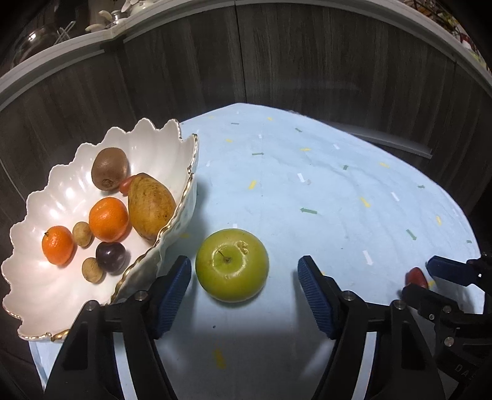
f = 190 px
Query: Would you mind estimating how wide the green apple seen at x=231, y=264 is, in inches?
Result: 1.8
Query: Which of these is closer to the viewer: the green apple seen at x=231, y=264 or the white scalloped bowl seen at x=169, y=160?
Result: green apple
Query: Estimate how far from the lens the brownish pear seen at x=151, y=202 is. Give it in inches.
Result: 5.0
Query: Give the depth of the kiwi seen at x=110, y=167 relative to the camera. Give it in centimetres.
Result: 18.8
